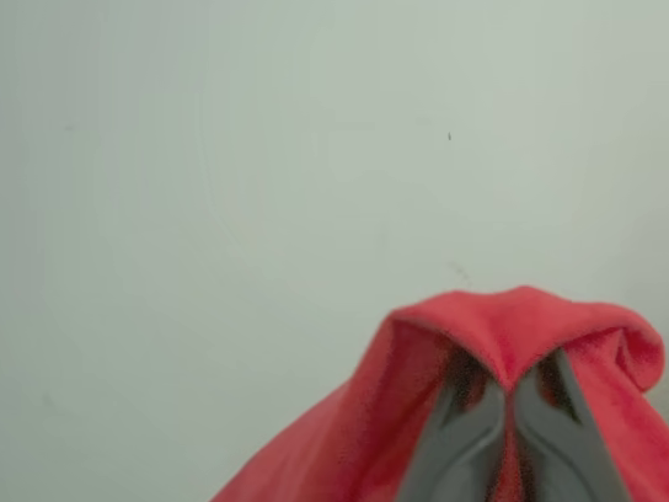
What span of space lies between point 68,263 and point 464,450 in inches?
21.94

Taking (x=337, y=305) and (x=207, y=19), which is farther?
(x=337, y=305)

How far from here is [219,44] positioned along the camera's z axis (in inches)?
22.83

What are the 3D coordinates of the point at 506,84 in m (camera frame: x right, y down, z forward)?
(0.203, -0.201, 0.700)

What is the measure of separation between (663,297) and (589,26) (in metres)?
0.48

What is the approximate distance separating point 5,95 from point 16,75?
0.057 feet

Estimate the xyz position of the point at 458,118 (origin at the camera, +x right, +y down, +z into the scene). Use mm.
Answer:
(142, -153, 688)

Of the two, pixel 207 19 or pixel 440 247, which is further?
pixel 440 247

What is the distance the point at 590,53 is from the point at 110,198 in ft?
1.90

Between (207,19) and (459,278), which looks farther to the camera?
(459,278)

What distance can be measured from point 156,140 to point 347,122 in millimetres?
178

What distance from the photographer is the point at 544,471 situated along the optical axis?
2.79 inches

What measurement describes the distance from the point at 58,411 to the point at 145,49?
329 mm

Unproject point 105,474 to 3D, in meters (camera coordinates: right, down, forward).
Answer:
(-0.216, 0.217, 0.633)

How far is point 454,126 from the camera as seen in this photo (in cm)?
68.8

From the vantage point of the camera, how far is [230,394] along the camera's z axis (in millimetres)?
664

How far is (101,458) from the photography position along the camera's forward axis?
2.062ft

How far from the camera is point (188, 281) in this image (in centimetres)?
61.9

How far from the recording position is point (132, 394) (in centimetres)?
62.5

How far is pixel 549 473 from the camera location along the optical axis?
7.0 centimetres

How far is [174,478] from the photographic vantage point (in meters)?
0.66
